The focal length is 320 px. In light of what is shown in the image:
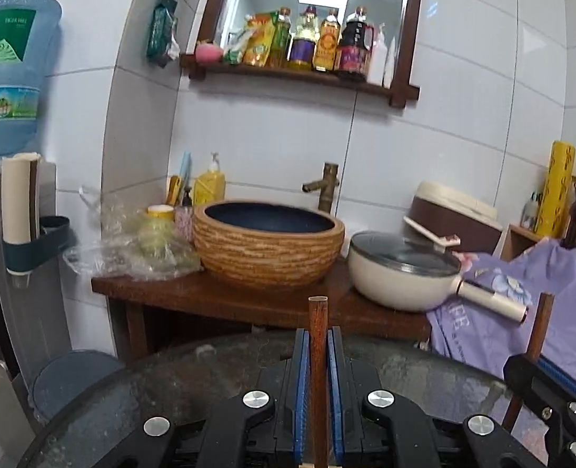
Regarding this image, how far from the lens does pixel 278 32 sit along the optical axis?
850mm

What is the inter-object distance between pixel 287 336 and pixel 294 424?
0.517m

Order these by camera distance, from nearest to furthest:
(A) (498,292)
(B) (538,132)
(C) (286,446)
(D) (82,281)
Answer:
1. (C) (286,446)
2. (A) (498,292)
3. (D) (82,281)
4. (B) (538,132)

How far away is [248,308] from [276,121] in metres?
0.629

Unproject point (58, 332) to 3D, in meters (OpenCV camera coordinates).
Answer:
(-0.664, 0.263, 0.720)

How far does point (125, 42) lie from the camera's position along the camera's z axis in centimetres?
59.1

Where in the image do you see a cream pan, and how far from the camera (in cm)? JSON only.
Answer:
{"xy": [405, 270], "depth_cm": 64.0}

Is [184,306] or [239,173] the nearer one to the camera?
[184,306]

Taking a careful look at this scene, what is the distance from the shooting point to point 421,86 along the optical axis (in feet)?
3.108

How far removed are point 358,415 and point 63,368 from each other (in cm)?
90.2

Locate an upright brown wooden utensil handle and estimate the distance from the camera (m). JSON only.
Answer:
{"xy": [317, 326], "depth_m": 0.114}

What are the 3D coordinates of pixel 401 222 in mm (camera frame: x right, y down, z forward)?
(393, -41, 1070)

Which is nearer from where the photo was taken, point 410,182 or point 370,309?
point 370,309

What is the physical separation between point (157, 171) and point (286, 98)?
47.3 cm

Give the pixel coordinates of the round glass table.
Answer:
[151,389]

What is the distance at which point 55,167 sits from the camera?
0.650 metres

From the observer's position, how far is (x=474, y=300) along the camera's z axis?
0.630m

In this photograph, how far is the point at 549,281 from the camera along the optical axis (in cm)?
72.0

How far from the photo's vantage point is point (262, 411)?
0.075m

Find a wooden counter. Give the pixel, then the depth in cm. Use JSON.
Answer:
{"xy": [225, 286], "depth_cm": 71.7}

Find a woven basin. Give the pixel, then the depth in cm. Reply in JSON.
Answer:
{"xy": [267, 239], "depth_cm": 64.7}

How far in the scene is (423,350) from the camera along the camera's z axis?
21.69 inches
